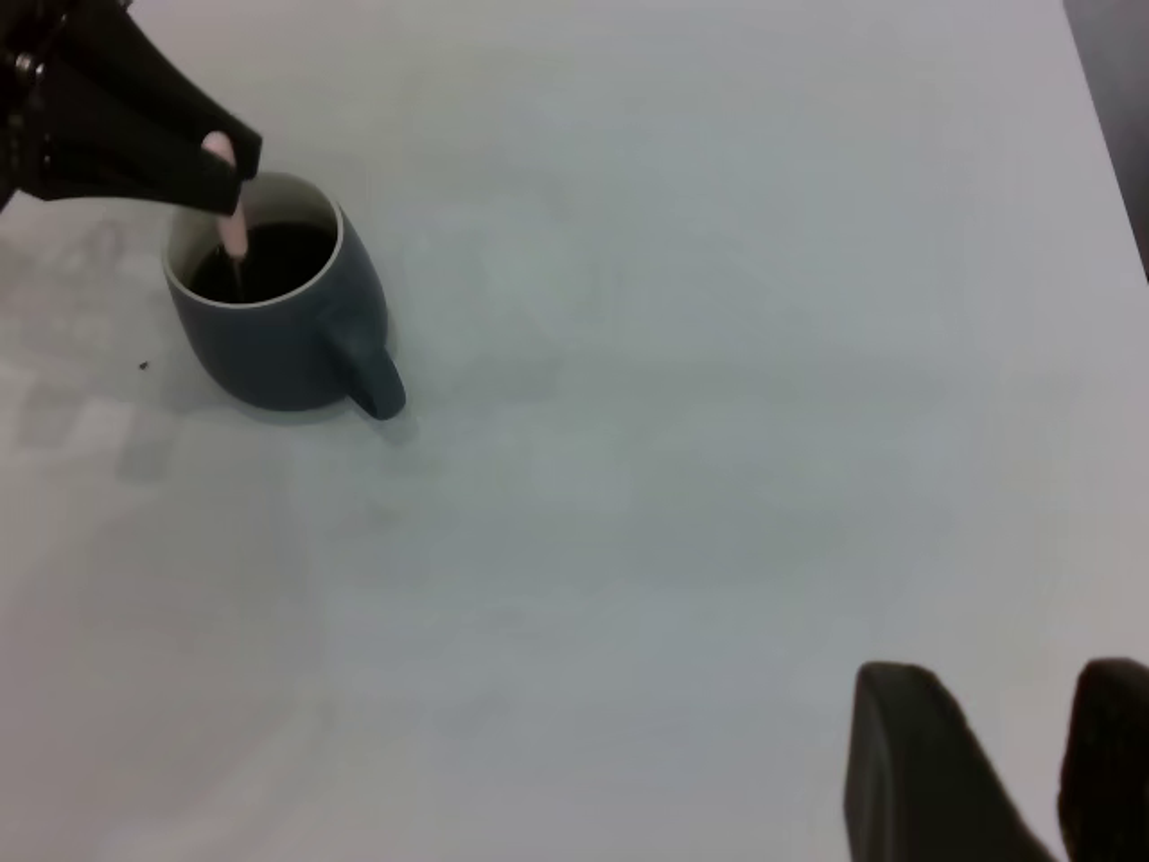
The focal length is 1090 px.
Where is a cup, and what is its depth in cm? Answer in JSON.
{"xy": [306, 349], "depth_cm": 50.5}
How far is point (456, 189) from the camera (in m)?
0.621
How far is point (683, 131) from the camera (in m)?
0.646
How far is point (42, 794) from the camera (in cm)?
45.2
